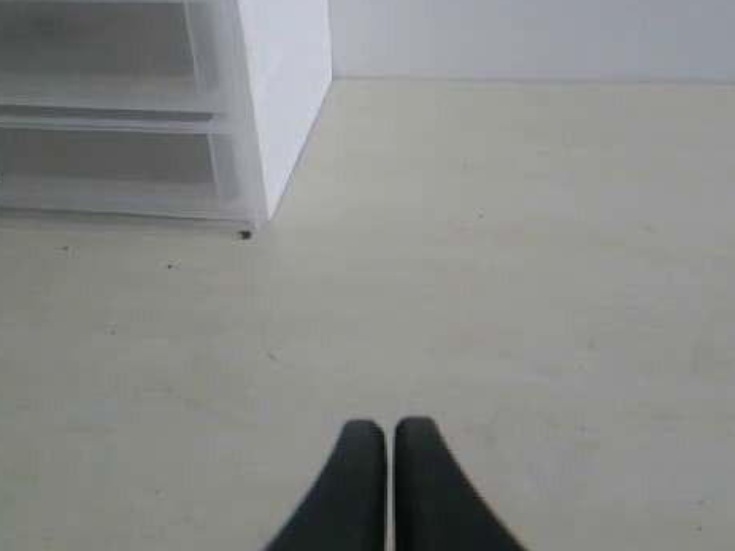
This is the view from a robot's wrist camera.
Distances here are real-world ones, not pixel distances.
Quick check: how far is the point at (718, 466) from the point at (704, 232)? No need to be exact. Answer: About 7 inches.
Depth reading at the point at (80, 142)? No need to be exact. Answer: About 19 inches.
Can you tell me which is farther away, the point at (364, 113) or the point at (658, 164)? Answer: The point at (364, 113).
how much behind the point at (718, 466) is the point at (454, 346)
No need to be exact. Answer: About 3 inches.
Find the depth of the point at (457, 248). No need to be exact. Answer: About 18 inches.
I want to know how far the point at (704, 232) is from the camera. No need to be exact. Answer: About 18 inches.
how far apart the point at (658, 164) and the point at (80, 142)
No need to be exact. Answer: About 15 inches.
